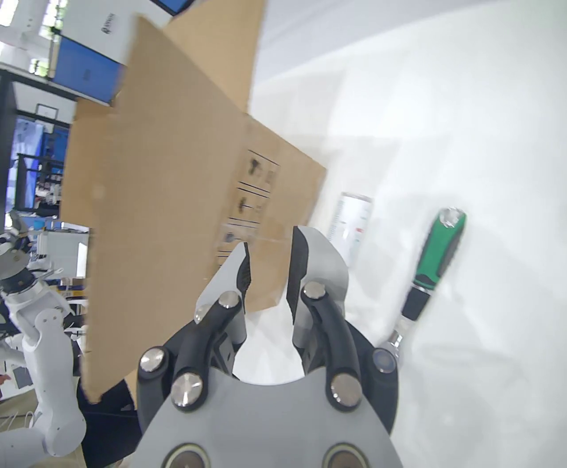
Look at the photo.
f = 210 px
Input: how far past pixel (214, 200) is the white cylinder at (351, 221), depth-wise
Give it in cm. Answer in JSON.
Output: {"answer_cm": 6.9}
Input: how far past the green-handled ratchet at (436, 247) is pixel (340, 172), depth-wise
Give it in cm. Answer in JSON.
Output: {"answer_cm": 9.8}
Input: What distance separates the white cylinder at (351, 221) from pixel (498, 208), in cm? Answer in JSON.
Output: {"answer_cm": 14.4}
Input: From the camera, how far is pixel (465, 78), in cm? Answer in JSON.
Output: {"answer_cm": 21.4}
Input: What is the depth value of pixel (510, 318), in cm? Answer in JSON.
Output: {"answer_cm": 18.6}
